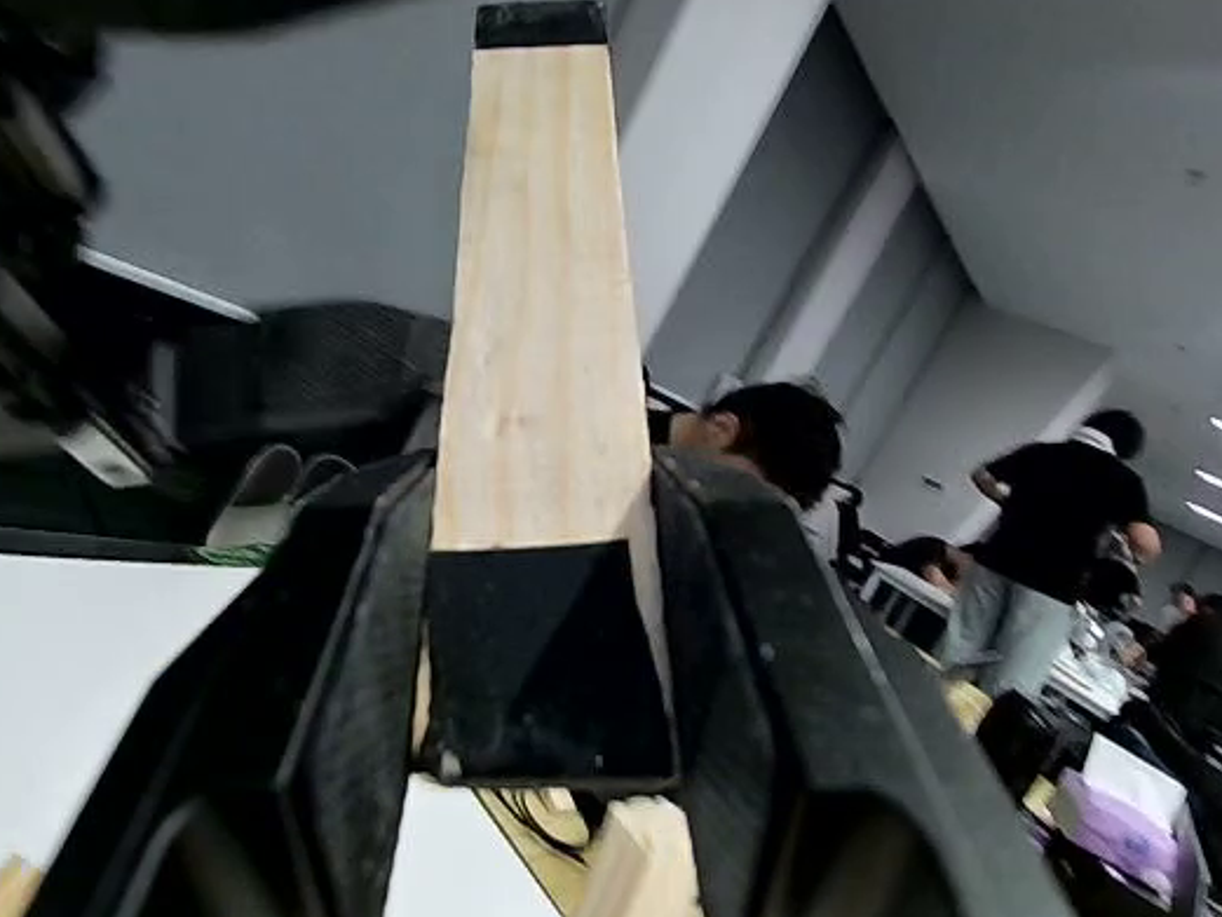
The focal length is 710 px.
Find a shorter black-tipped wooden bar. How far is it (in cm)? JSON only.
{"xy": [524, 22], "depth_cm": 14.6}
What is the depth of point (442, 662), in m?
0.084
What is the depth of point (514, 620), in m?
0.086
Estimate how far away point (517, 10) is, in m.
0.148
